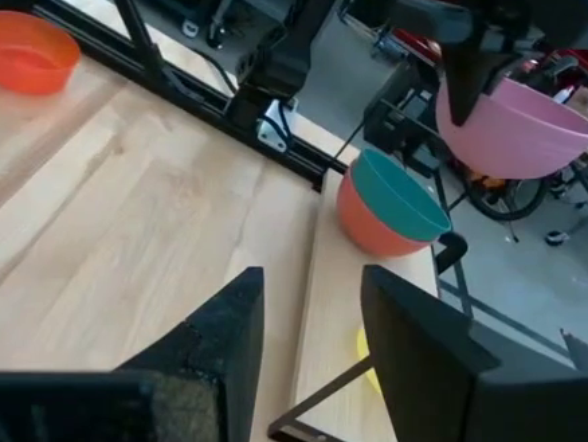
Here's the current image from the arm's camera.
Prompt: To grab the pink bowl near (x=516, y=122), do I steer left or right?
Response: right

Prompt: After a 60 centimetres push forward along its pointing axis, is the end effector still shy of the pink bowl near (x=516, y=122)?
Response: no

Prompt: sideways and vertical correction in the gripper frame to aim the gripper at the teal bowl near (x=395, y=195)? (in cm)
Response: 14 right and 11 down

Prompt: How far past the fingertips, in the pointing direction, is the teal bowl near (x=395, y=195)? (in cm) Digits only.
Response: 39

